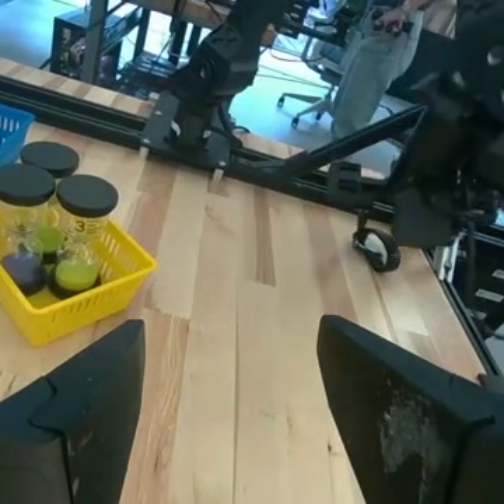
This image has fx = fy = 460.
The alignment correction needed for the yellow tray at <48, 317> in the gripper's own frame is 11 cm left and 9 cm down.
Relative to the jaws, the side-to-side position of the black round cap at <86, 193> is 9 cm left.
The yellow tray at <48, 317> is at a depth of 32 cm.
